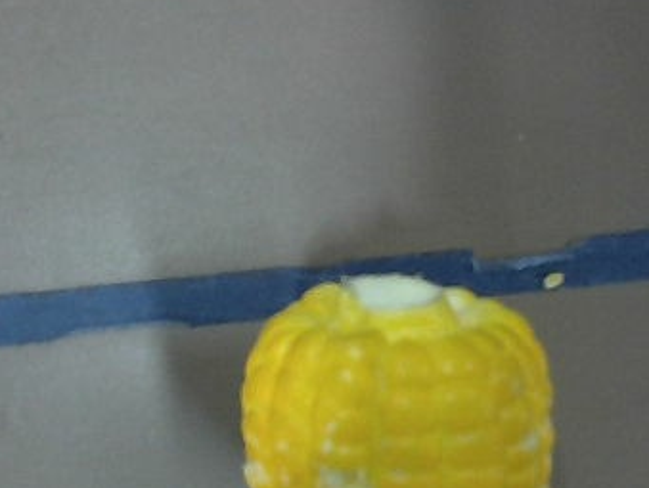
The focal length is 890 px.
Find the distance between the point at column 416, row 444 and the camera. 0.118 metres
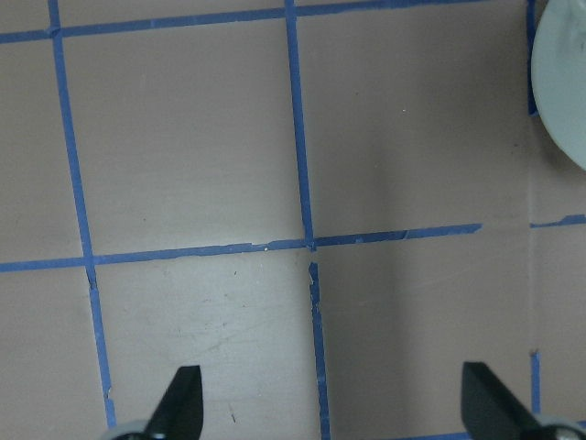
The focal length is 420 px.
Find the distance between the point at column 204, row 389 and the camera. 0.475 metres
